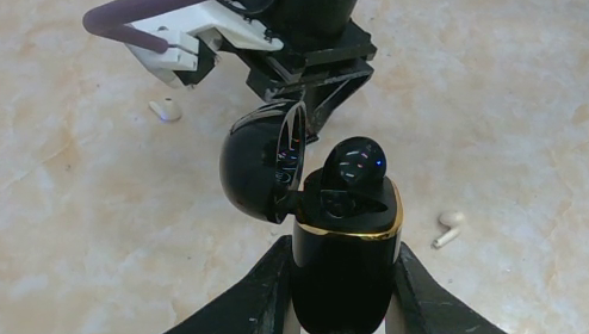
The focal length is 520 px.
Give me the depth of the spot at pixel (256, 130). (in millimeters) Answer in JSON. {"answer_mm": 103}
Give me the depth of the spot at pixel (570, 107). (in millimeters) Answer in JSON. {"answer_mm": 435}
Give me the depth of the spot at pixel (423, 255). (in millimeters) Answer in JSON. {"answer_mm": 362}
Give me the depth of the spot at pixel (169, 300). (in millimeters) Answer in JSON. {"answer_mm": 353}
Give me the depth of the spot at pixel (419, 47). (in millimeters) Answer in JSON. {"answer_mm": 484}
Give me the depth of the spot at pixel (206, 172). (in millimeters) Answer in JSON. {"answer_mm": 412}
